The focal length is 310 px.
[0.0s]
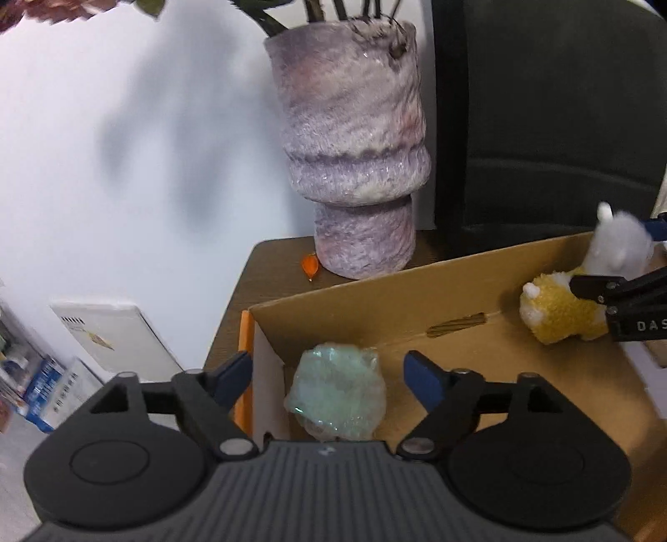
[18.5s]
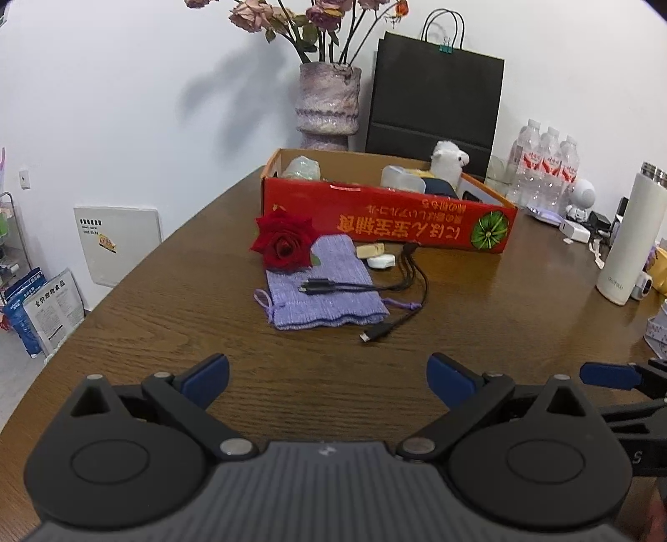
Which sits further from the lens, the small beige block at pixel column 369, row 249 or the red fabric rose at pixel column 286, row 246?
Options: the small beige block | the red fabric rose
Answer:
the small beige block
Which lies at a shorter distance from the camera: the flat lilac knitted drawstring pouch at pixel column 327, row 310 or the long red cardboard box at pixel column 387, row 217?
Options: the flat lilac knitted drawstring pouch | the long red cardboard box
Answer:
the flat lilac knitted drawstring pouch
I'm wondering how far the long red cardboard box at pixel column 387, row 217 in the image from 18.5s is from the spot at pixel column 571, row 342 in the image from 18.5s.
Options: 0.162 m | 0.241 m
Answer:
0.241 m
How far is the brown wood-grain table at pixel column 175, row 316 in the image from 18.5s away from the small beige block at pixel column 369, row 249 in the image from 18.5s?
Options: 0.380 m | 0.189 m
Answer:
0.189 m
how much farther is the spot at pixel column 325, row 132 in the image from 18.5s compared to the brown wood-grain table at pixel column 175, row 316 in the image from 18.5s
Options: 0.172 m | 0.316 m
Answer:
0.316 m
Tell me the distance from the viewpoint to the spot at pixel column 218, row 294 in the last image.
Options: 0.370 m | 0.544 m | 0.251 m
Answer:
0.251 m
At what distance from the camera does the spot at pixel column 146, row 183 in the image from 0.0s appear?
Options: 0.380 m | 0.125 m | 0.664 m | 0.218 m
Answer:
0.380 m
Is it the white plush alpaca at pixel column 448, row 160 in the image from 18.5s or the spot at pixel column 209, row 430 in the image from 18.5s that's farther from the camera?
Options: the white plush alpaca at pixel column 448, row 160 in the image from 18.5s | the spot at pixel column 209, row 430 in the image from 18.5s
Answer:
the white plush alpaca at pixel column 448, row 160 in the image from 18.5s
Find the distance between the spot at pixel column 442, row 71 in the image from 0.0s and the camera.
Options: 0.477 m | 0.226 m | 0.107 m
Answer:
0.226 m
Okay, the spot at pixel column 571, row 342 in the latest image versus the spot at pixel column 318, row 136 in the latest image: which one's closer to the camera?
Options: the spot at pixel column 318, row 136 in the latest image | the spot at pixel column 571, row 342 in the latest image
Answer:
the spot at pixel column 571, row 342 in the latest image
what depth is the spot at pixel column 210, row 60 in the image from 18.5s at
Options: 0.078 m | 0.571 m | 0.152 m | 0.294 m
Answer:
0.571 m
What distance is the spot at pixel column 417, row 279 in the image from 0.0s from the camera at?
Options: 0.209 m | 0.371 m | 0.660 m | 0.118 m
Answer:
0.209 m
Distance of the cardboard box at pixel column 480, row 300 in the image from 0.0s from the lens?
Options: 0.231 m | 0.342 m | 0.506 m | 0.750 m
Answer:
0.231 m
